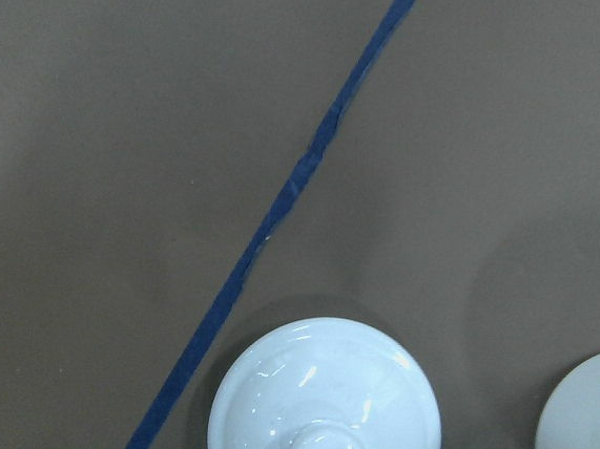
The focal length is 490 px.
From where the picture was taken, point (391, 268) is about 23.4cm away.
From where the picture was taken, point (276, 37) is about 24.0cm away.
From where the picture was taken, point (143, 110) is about 23.9cm away.
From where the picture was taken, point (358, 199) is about 23.6cm away.
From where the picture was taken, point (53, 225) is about 23.6cm away.
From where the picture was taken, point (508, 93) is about 23.8cm away.
